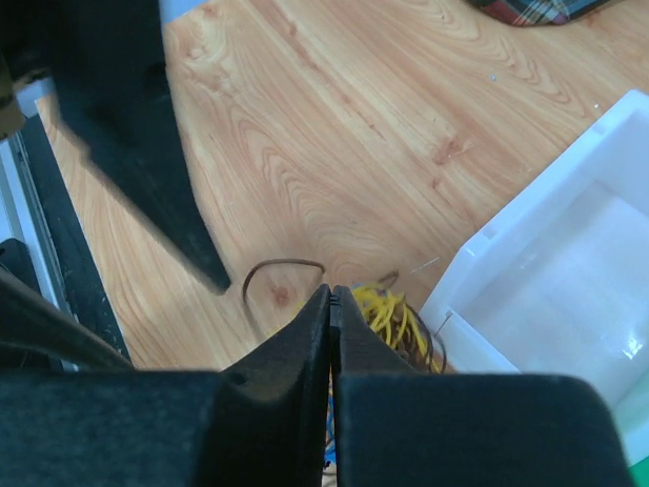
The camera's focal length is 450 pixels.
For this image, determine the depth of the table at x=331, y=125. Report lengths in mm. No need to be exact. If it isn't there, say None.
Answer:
Its depth is about 383 mm.
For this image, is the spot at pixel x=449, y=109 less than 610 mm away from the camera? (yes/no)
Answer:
Yes
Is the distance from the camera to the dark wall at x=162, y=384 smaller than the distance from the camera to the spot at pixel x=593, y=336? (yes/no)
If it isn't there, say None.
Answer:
None
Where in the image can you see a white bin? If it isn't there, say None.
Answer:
x=526, y=215
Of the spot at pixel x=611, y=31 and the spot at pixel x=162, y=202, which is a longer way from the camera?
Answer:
Farther: the spot at pixel x=611, y=31
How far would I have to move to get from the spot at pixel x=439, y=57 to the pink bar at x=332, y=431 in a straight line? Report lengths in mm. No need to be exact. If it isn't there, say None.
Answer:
None
